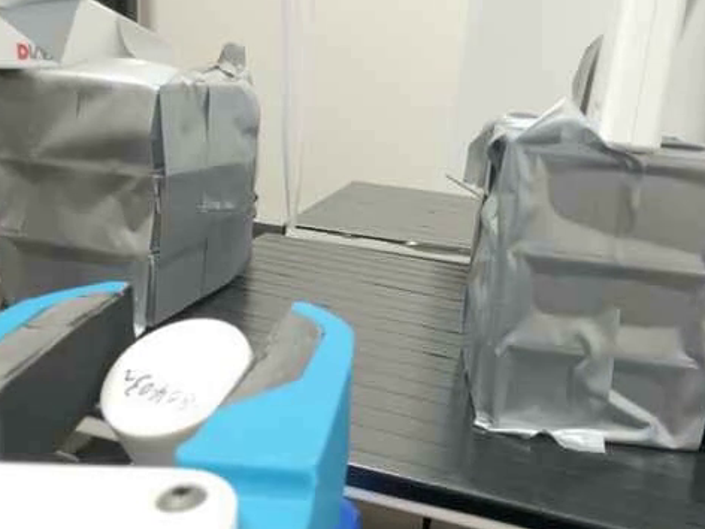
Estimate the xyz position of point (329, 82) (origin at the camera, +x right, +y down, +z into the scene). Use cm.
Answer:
(-3.8, -30.6, 109.9)

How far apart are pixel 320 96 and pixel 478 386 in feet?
3.039

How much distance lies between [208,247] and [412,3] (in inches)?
31.97

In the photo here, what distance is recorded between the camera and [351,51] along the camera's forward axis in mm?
1074

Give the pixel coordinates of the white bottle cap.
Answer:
[179, 378]

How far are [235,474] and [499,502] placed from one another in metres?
0.155

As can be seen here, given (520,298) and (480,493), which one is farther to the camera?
(520,298)

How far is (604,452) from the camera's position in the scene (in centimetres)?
24.0

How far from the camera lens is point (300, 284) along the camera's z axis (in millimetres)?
393

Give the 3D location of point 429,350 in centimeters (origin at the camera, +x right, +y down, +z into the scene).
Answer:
(3.8, 4.2, 31.6)

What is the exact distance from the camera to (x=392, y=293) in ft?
1.273

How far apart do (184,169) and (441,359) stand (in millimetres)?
150

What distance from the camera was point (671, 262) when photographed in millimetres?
225

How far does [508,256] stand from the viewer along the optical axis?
0.755 feet

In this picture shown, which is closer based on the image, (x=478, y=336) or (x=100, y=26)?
(x=478, y=336)

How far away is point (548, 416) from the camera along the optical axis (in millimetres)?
245

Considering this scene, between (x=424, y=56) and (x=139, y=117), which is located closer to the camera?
(x=139, y=117)

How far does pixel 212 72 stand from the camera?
1.345ft
